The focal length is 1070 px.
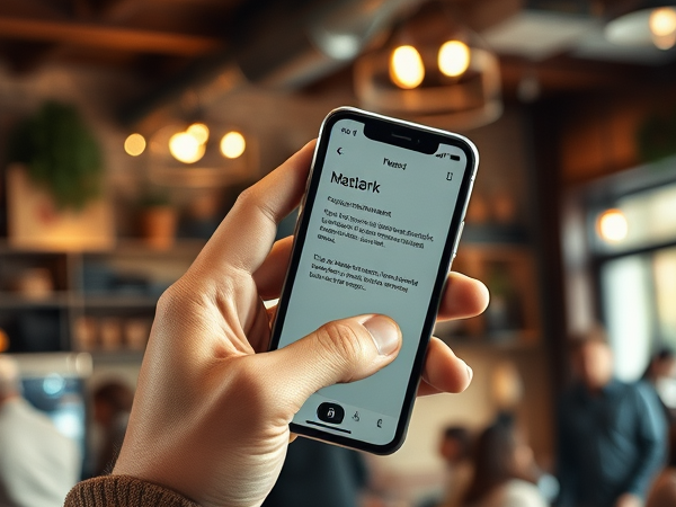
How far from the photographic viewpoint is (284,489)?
491 cm

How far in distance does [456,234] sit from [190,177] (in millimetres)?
6108

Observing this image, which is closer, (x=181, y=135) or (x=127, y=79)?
(x=181, y=135)

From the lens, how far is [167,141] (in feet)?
20.3

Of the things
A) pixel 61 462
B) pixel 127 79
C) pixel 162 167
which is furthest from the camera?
pixel 127 79

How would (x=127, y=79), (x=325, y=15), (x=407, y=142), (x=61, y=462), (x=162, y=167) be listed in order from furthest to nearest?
(x=127, y=79) > (x=162, y=167) > (x=325, y=15) > (x=61, y=462) > (x=407, y=142)

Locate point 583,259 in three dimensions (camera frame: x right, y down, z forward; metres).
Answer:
(2.13, 0.05, 9.26)

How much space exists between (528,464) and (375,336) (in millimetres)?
6239

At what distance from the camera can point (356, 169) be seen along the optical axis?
41.3 inches

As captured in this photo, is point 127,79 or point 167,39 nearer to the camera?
point 167,39

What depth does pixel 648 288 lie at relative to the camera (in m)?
8.82

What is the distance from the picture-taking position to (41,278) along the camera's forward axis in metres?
7.41

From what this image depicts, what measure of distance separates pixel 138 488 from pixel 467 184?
54cm

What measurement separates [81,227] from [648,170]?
4392 millimetres

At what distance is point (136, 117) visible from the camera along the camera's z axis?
25.5ft

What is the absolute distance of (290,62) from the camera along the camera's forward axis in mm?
5970

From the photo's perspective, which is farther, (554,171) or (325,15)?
(554,171)

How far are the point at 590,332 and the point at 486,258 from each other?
11.3ft

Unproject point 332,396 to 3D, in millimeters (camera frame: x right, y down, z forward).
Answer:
(-5, 139, 1033)

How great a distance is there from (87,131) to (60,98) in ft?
1.44

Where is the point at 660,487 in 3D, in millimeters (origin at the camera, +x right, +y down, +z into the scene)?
(1147, 830, 3727)

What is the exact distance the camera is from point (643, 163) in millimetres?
8277

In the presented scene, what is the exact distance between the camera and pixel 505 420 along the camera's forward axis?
605cm
